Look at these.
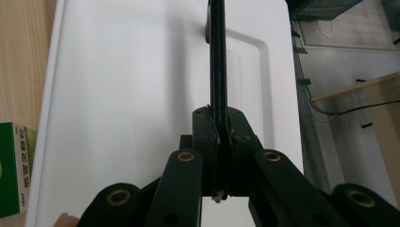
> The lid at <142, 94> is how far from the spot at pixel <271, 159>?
5.7 in.
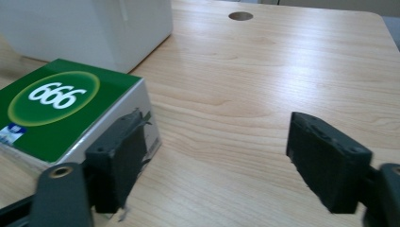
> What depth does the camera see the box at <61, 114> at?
4.7 in.
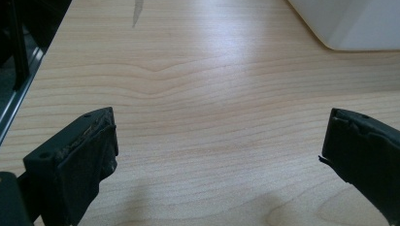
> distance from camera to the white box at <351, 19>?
6.6 in.
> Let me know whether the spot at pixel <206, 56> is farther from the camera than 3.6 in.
Yes.
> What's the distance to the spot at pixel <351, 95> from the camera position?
6.4 in.
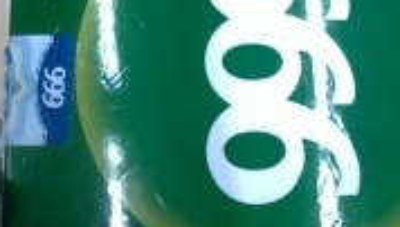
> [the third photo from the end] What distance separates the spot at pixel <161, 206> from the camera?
6.0 in.
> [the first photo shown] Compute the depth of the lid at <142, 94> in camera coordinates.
7.5 in.
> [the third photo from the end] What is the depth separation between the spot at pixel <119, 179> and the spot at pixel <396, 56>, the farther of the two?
8.4 in.
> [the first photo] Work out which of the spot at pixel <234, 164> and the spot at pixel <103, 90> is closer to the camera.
The spot at pixel <234, 164>.
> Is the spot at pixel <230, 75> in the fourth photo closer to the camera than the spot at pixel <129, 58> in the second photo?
Yes.
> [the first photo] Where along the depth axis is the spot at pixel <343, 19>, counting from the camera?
73.3 in.
